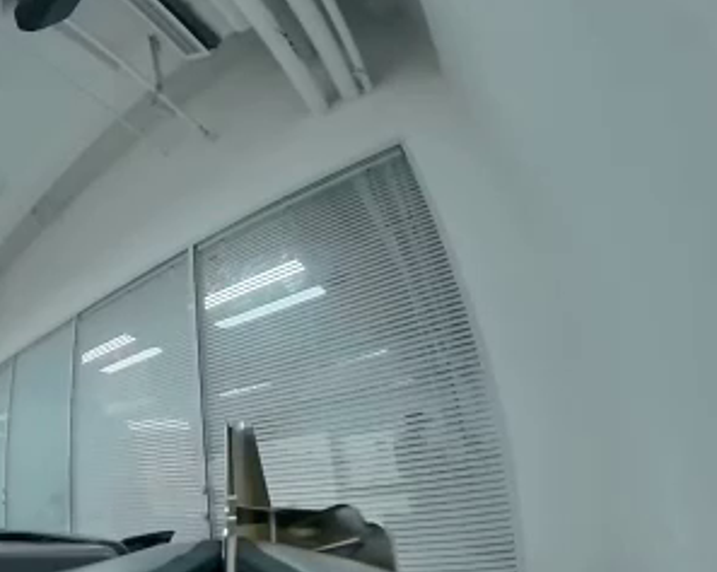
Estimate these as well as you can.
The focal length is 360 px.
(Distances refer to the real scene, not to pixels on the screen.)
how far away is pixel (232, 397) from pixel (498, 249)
about 43.2 inches
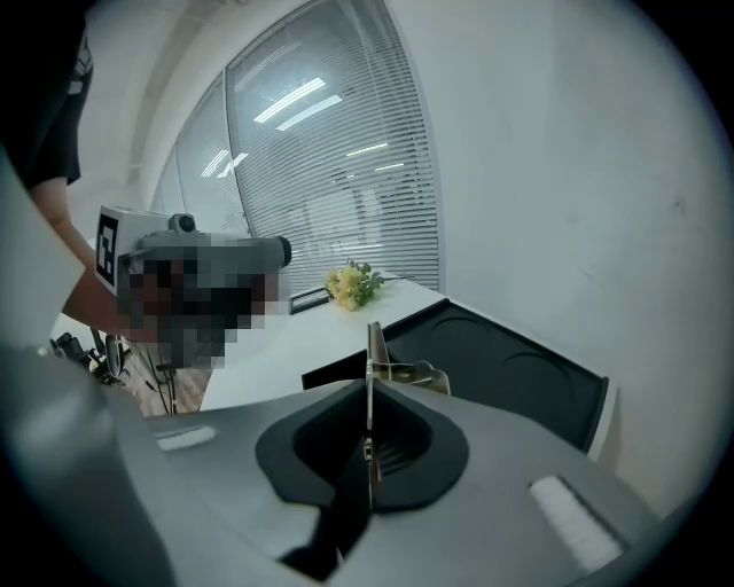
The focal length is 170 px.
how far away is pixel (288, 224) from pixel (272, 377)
about 32.9 inches
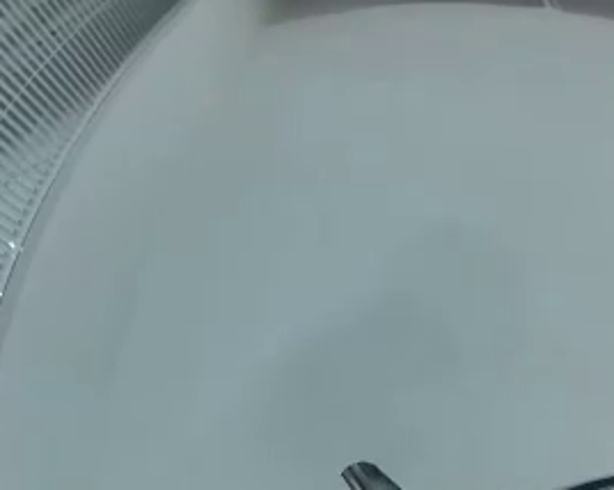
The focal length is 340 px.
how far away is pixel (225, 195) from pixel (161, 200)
about 7.8 inches
